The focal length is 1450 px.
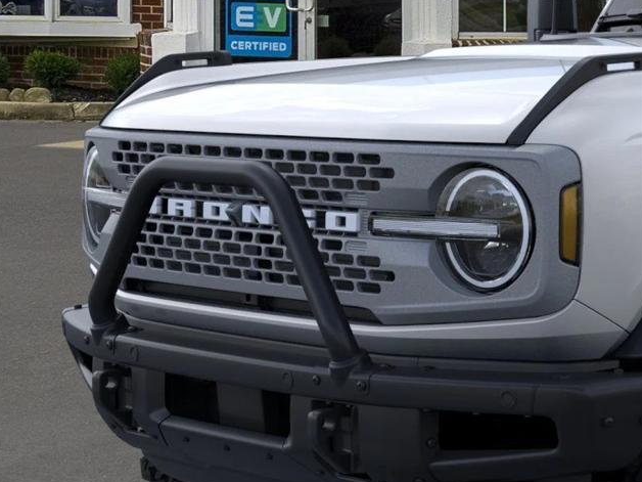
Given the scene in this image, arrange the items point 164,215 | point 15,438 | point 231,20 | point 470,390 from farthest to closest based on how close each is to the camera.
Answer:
point 231,20
point 15,438
point 164,215
point 470,390

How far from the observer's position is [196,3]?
18.1 meters

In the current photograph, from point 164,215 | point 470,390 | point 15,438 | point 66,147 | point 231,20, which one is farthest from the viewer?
point 231,20

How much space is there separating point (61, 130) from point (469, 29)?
498 cm

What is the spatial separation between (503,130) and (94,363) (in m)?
1.30

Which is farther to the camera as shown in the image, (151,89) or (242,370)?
(151,89)

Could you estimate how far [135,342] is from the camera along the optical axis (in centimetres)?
357

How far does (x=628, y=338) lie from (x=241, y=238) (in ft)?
3.11

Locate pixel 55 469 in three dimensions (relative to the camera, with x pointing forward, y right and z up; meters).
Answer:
(5.12, -0.94, -0.81)

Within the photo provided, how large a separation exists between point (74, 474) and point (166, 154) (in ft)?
5.97

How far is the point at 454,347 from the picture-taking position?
3.20 m

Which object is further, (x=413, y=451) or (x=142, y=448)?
(x=142, y=448)

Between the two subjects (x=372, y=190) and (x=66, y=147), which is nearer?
(x=372, y=190)

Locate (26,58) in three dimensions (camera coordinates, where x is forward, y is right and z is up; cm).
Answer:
(1850, -376, 232)

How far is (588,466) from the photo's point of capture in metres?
3.05

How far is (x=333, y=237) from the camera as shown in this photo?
332 centimetres

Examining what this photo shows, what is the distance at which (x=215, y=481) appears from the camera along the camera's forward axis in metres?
3.70

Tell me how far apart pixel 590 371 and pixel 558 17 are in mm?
1903

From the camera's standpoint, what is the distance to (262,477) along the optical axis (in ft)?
11.5

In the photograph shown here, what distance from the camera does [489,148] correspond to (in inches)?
123

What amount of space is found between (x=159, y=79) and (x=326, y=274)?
4.14 ft

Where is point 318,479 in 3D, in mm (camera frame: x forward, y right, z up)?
(3406, -6, -560)

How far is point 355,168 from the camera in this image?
10.8 ft
